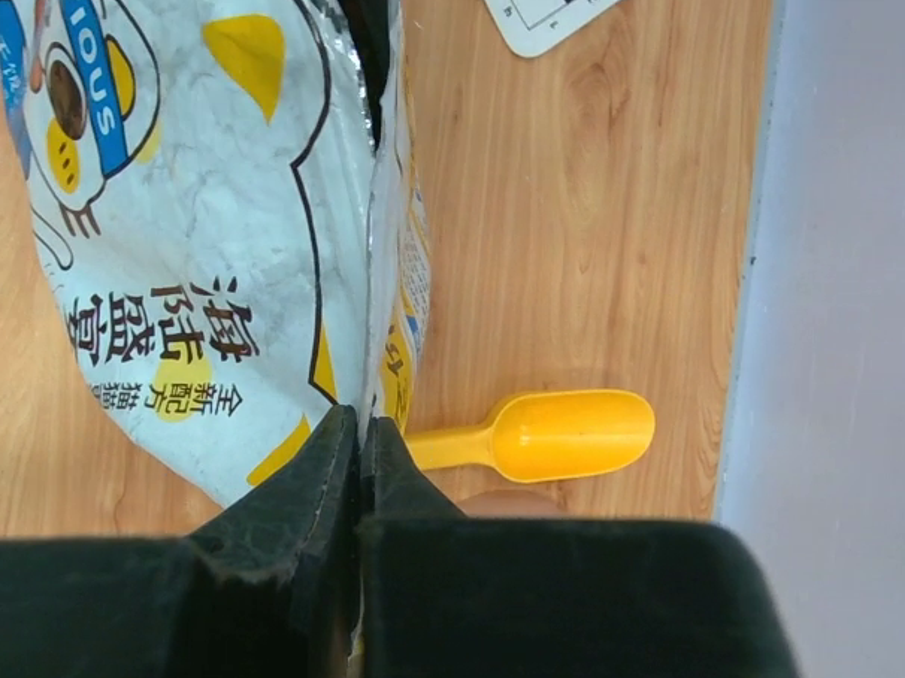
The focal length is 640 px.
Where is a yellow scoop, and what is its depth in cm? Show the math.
Location: (559, 435)
Edges: (527, 395), (535, 481)
Apparent size = sqrt((535 - 527)**2 + (481 - 395)**2) = 86 px
True size ~ 5.7 cm
Distance from the camera = focal length * true size / apparent size = 640 * 5.7 / 86 = 42.4 cm
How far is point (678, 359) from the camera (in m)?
0.504
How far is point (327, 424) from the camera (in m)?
0.135
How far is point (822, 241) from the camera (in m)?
0.479
